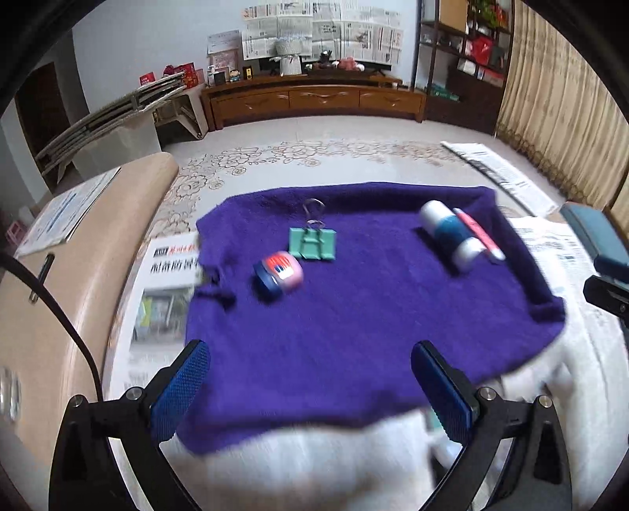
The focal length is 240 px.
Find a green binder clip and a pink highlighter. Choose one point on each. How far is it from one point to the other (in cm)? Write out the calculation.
Green binder clip: at (313, 242), depth ~ 22.2 cm
Pink highlighter: at (477, 228), depth ~ 23.8 cm
Difference in the image plane ~ 19.9 cm
Depth difference = 23.8 - 22.2 = 1.6 cm
Total distance = sqrt(difference in the image plane**2 + depth difference**2) = sqrt(19.9**2 + 1.6**2) = 20.0 cm
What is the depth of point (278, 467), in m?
0.13
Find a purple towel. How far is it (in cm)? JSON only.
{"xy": [326, 353], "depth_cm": 17.4}
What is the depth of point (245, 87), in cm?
141.0
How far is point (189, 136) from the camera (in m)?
1.60
